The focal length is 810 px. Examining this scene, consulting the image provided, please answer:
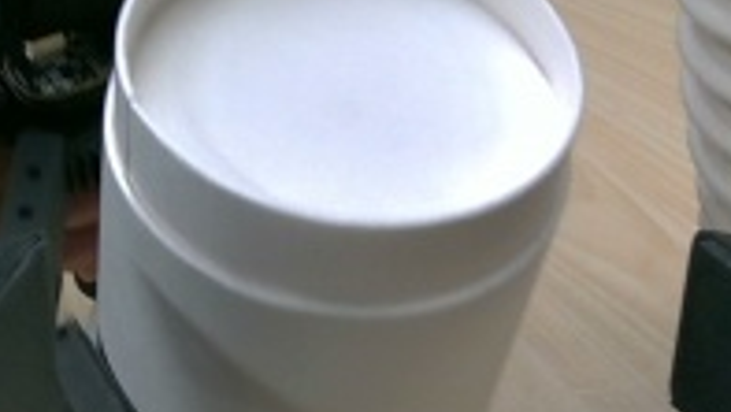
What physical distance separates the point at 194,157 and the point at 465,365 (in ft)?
0.15

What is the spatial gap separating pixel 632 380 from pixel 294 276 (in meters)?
0.21

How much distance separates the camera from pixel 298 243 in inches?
3.46

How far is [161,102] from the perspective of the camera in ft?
0.32

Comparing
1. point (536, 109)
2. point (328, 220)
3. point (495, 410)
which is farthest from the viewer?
point (495, 410)

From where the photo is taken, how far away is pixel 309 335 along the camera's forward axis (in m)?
0.10

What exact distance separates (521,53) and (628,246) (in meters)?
0.23

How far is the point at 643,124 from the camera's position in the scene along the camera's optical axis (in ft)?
1.26

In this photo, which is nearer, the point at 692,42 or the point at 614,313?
the point at 692,42

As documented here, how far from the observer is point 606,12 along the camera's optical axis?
1.582ft

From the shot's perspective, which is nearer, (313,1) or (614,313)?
(313,1)

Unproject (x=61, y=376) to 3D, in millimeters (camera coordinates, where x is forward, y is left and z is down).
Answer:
(134, 52, 29)

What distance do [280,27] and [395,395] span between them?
5.1cm

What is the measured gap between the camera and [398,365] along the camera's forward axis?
102 mm

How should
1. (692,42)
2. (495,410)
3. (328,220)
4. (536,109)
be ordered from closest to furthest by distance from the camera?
1. (328,220)
2. (536,109)
3. (692,42)
4. (495,410)

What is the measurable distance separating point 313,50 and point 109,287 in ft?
0.16

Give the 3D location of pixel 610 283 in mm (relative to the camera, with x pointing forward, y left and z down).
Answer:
(307, -90, 29)

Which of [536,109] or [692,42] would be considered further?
[692,42]

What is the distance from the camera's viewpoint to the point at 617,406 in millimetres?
263

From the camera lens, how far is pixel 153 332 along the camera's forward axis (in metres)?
0.11

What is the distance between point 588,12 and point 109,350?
42.0 cm

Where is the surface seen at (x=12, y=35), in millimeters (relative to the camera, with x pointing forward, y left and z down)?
(168, 76, -37)

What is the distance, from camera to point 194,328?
102mm
